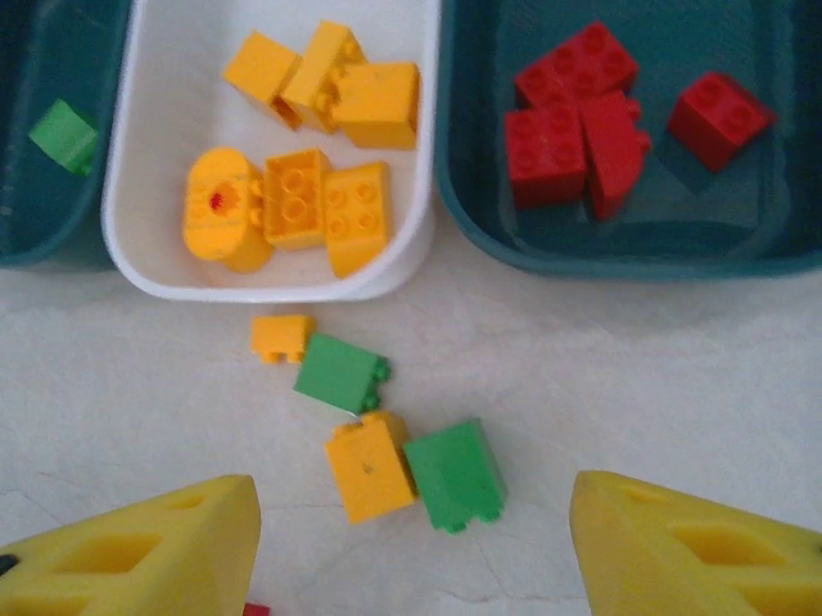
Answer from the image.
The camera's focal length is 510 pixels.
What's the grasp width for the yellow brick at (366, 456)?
Width-wise, the yellow brick at (366, 456) comes in at 1.3 in.

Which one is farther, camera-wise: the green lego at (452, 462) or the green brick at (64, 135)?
Between the green brick at (64, 135) and the green lego at (452, 462), the one that lies farther from the camera is the green brick.

